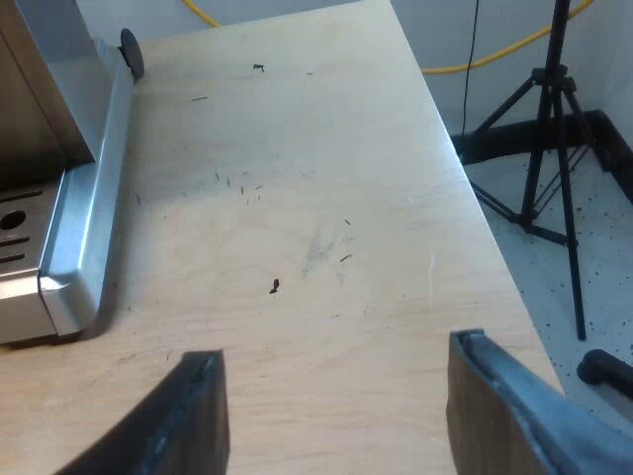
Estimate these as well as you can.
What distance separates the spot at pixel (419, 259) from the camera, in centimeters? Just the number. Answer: 43.8
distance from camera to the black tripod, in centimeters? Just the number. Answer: 125.2
